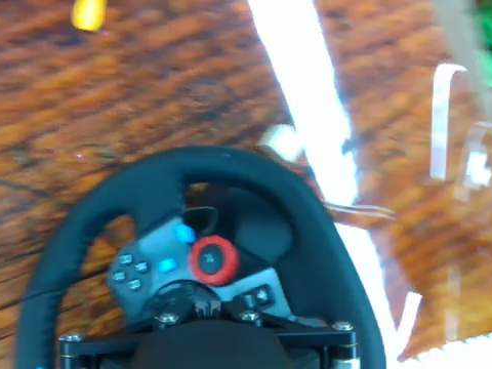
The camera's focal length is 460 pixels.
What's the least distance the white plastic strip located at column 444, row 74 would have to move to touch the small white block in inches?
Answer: 6
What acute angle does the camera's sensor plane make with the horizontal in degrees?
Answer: 7
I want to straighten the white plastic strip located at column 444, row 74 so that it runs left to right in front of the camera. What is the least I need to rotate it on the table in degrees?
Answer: 81
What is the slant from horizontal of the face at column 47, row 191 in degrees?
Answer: 0
